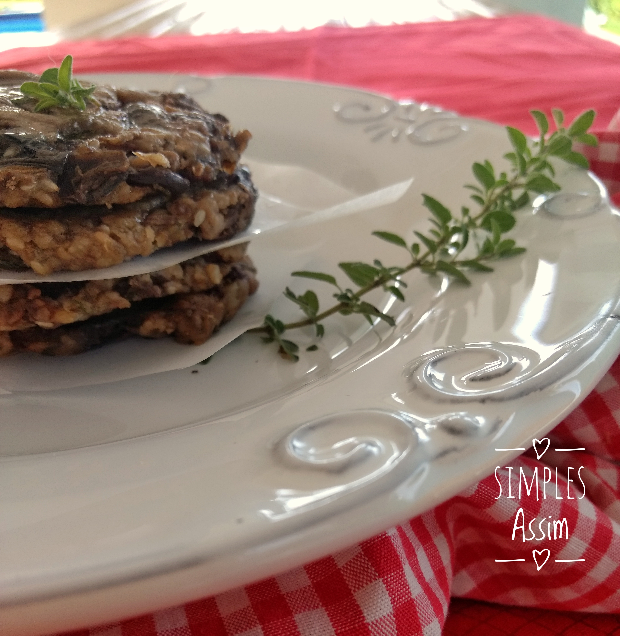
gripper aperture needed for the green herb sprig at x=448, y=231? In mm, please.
27

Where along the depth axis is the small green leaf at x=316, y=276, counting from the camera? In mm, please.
270

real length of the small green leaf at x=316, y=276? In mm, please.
13

